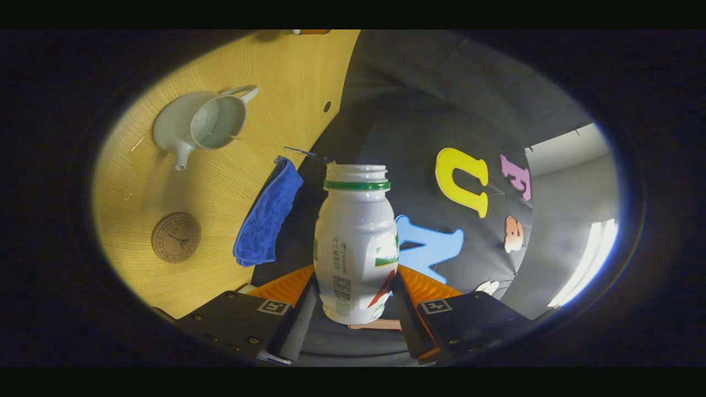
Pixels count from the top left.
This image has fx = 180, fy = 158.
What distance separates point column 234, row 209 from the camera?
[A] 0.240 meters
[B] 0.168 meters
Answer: [A]
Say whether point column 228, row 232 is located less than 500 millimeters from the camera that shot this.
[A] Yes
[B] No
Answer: [A]
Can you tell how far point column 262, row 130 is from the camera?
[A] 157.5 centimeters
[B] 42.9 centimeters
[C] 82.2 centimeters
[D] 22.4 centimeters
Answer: [D]
